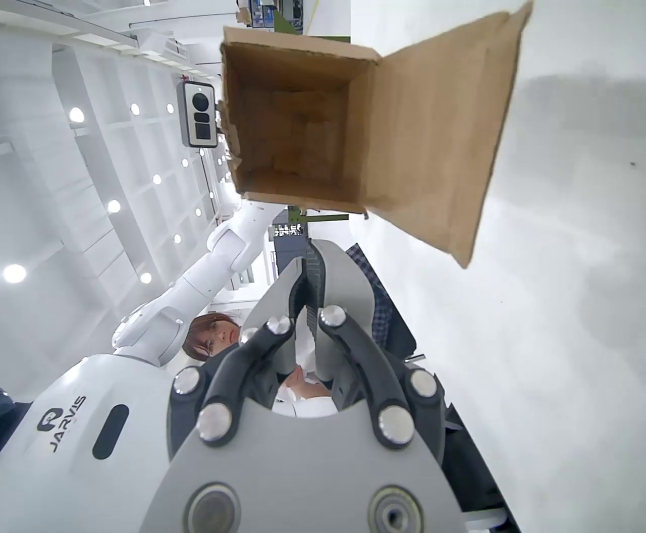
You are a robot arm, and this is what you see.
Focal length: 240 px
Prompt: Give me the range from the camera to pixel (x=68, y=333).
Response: 3580 millimeters

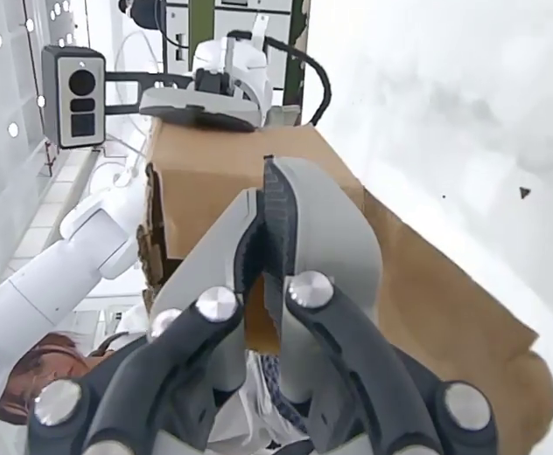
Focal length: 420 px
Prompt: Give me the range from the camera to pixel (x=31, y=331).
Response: 521 millimeters

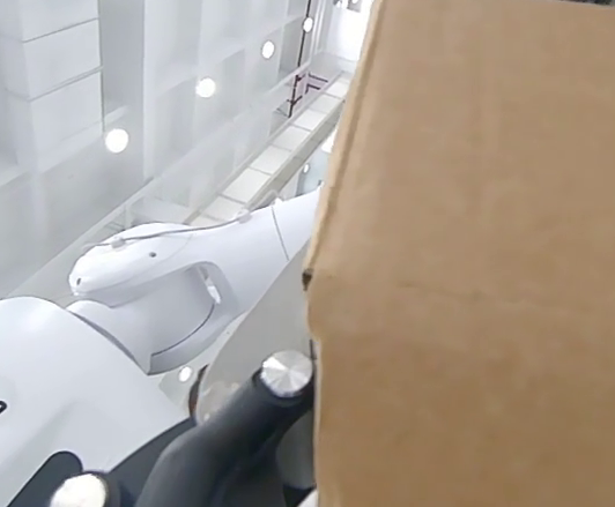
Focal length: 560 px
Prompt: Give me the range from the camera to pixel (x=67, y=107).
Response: 4939 millimeters

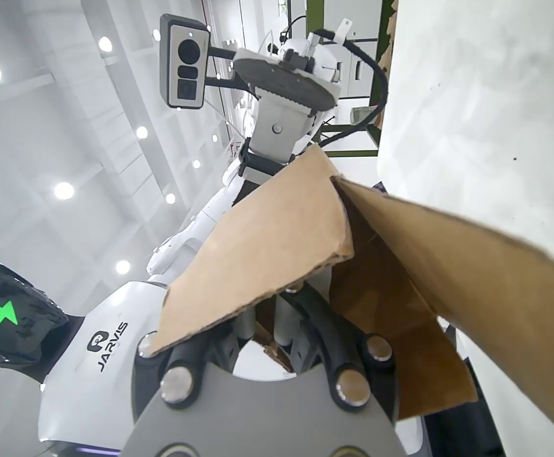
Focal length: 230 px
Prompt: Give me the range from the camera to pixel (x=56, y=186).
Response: 3451 millimeters

